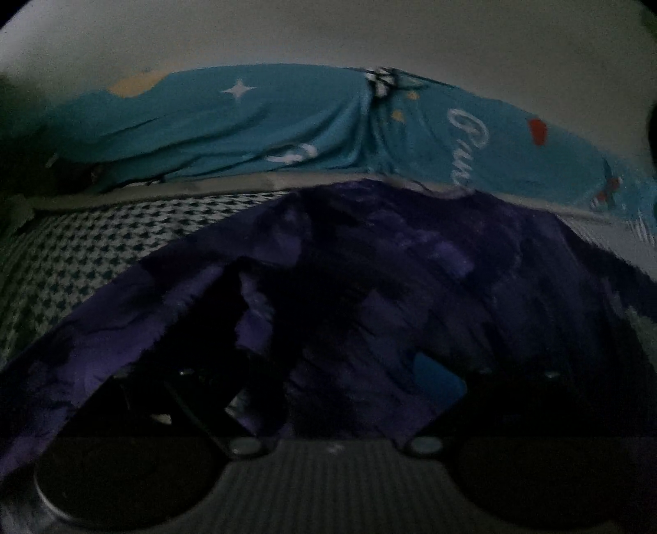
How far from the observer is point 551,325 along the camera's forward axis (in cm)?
25.2

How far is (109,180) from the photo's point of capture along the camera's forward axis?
1.181 ft

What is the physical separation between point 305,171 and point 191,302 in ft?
0.903

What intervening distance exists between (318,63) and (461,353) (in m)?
0.461

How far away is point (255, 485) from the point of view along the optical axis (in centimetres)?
5.1

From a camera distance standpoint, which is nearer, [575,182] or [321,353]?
[321,353]

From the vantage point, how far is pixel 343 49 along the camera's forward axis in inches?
15.25

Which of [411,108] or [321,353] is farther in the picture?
[411,108]

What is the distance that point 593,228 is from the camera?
45.9 cm

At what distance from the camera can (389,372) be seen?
208 millimetres

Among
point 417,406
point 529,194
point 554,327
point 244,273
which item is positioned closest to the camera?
point 417,406

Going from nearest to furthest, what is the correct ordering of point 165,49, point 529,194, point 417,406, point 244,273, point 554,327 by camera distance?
point 417,406 → point 244,273 → point 554,327 → point 165,49 → point 529,194

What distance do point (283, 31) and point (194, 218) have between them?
0.330 metres

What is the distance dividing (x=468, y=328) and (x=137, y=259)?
1.087 ft

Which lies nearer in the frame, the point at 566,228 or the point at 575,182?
the point at 566,228

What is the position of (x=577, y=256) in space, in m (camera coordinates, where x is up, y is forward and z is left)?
(0.041, 0.339, -0.345)

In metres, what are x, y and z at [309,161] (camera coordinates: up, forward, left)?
(0.173, 0.405, 0.036)

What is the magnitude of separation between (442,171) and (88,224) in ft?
1.712

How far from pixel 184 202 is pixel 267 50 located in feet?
0.908

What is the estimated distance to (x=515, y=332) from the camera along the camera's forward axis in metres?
0.243

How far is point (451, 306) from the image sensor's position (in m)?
0.259

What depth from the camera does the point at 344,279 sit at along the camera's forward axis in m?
0.269

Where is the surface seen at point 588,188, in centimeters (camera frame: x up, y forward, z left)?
(21.7, 48.9, -56.4)
